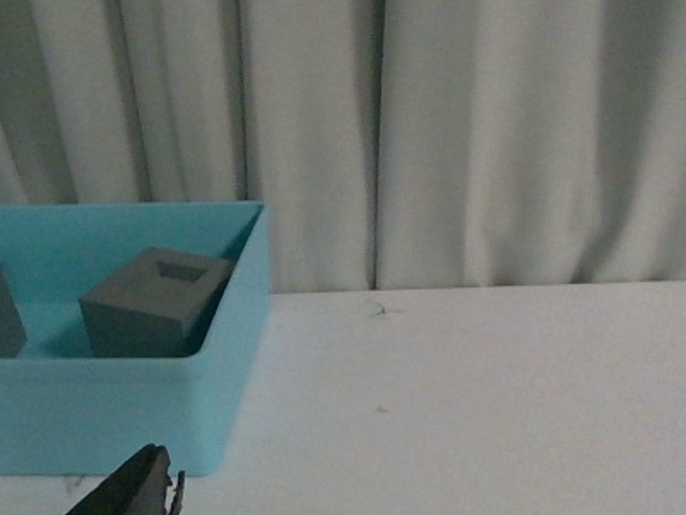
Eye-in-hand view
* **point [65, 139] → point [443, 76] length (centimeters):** 31.8
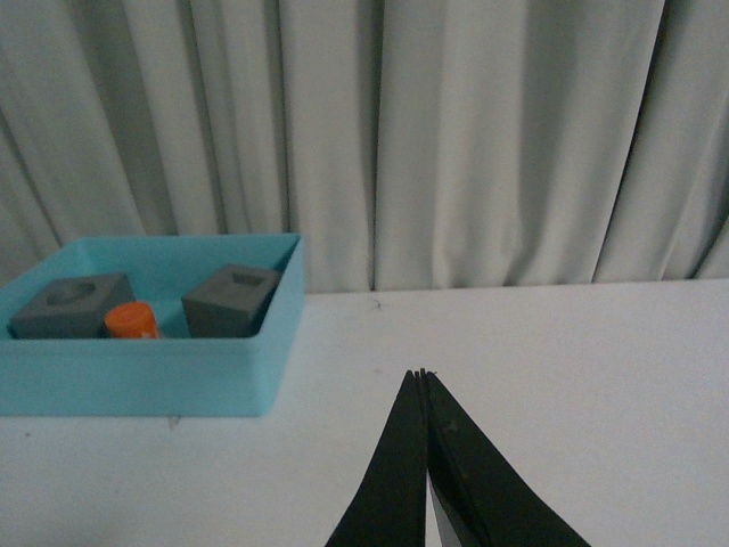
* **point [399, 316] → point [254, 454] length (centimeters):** 26.8
